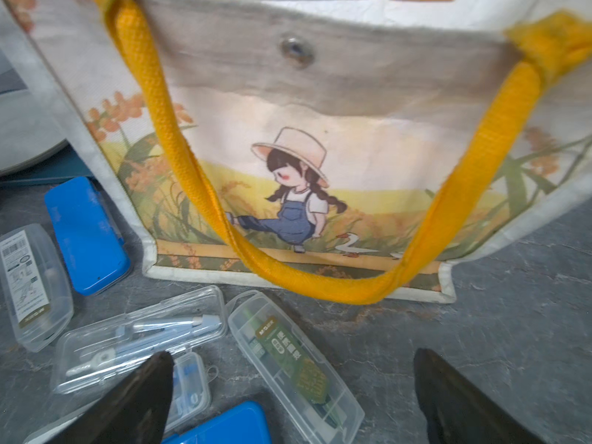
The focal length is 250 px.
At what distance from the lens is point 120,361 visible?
207 mm

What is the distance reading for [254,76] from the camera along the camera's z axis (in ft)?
0.380

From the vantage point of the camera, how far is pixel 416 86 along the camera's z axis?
0.104 metres

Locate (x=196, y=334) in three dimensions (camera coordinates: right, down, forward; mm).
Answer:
(-89, 93, 220)

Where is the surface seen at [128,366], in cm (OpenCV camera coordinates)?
(-14.0, 11.3, 20.6)

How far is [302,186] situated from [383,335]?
0.158 metres

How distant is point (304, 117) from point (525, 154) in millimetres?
119

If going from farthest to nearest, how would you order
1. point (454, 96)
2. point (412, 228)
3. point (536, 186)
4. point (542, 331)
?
point (542, 331), point (412, 228), point (536, 186), point (454, 96)

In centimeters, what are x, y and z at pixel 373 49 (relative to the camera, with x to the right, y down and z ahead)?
(2.8, -5.8, 8.9)

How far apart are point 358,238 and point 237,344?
0.462 feet

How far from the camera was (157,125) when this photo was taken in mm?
117

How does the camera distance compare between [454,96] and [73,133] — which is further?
[73,133]

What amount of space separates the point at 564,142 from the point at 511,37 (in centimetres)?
8.3

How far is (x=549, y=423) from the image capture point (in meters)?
0.198

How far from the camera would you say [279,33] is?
90 millimetres

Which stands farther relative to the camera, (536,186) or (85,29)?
(536,186)

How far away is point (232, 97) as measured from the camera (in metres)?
0.134

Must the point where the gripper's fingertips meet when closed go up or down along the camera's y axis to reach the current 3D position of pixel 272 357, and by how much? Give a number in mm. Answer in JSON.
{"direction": "down", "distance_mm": 54}

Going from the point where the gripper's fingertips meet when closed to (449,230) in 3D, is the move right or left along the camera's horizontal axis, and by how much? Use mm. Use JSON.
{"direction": "right", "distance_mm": 73}

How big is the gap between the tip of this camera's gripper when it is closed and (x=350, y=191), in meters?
0.104

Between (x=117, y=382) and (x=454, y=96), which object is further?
(x=117, y=382)

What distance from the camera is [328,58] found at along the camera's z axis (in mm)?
97

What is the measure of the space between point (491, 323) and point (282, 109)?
0.266 meters

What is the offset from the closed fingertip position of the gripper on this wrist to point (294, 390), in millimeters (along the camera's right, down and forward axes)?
(-1, 72, 99)

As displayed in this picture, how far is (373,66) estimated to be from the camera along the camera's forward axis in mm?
96

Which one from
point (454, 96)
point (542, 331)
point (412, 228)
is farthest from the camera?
point (542, 331)

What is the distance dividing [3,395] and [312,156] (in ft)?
1.009
